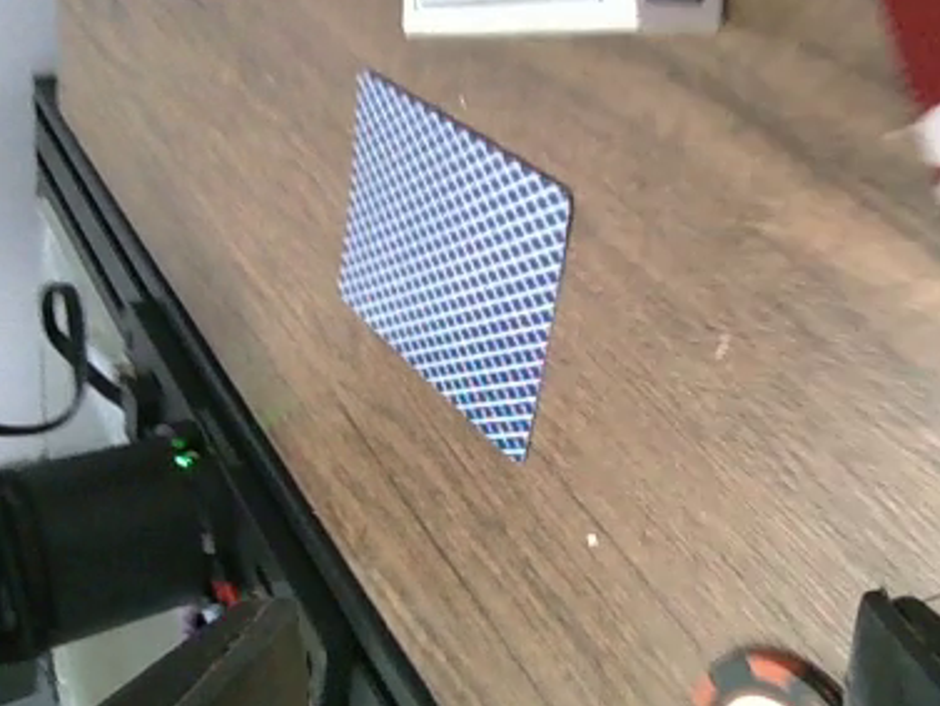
The sideways correction needed to align the end effector with the blue diamond-backed playing card near [457, 228] is 2.6 cm to the left.
The forward distance from the fingertips along the tool axis to the blue diamond-backed playing card near [457, 228] is 12.9 cm.
